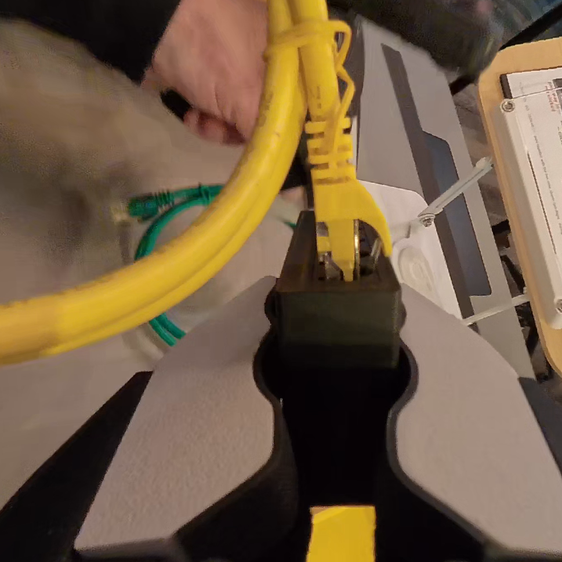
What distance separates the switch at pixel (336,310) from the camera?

About 3.5 in

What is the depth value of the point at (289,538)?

About 3.8 in

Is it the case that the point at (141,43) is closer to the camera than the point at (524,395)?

No

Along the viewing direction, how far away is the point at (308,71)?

About 3.4 in

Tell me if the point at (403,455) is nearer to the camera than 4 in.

Yes

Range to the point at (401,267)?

About 21.0 in

